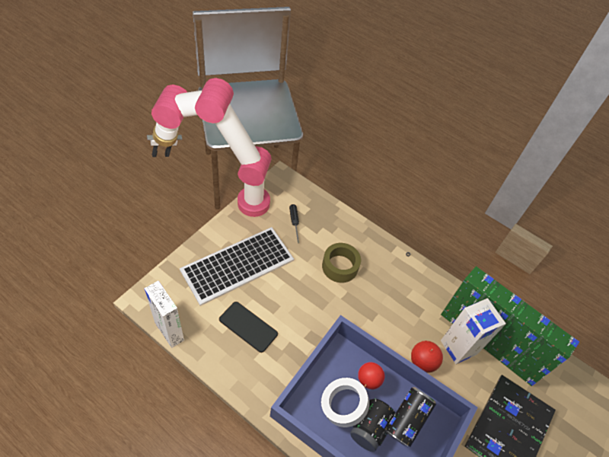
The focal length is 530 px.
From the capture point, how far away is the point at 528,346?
1.32m

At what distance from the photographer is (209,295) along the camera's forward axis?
1459mm

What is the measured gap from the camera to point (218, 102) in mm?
1314

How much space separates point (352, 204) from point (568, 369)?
153.1 cm

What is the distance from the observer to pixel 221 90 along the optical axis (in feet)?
4.38

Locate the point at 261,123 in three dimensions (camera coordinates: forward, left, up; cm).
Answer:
(245.2, 19.8, 48.5)

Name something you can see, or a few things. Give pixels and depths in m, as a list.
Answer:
- jar [373,426]: 1.236 m
- screwdriver [294,218]: 1.630 m
- can [410,417]: 1.205 m

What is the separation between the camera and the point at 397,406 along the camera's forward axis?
4.415 feet

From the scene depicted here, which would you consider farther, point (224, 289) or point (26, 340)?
point (26, 340)

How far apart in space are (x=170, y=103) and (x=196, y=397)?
1.30 m

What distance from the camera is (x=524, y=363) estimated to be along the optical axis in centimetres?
137.8

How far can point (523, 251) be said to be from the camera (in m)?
2.60

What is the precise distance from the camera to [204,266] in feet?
4.95

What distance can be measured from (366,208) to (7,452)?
1899mm

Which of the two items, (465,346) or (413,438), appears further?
(465,346)

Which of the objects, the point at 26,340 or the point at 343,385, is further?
the point at 26,340

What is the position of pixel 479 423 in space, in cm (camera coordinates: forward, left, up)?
(133.0, -43.8, -48.5)

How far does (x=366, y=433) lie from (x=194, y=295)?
0.58m
